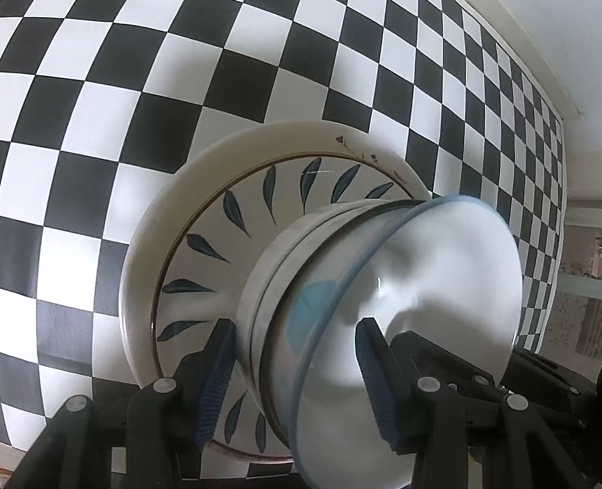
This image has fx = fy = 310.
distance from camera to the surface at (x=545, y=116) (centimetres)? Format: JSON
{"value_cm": 38.3}
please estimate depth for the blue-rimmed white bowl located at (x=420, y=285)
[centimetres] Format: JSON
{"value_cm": 14.3}
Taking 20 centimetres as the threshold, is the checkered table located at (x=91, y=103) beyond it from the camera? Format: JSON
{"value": false}
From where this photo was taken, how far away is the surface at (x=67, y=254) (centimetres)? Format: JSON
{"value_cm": 13.5}
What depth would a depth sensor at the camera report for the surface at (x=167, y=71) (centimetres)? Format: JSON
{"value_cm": 15.0}
